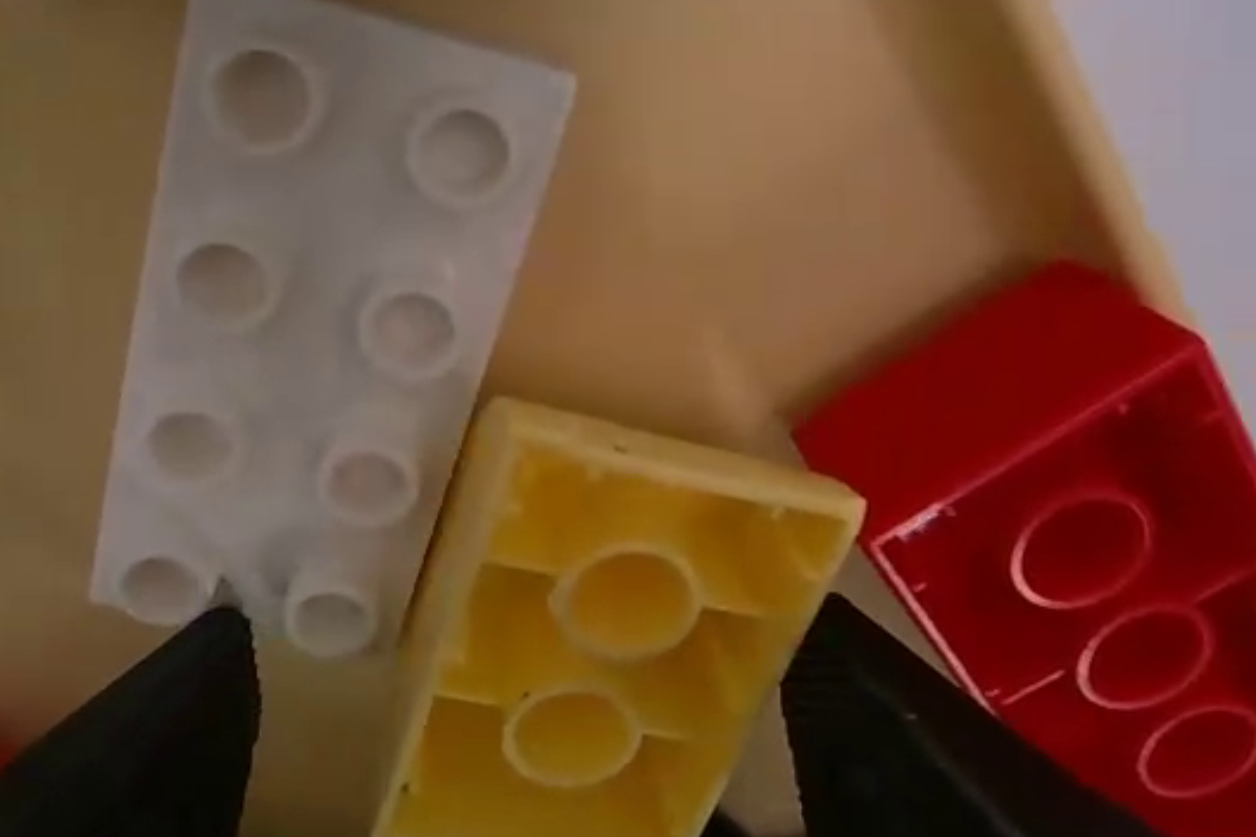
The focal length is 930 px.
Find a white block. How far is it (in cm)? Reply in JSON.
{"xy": [310, 296], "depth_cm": 8.1}
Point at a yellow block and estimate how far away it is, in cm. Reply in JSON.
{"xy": [576, 733], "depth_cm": 8.5}
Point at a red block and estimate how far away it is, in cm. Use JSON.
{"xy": [1169, 569], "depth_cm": 8.6}
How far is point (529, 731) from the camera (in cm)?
8.5
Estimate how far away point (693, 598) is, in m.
0.079
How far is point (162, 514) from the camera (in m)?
0.089
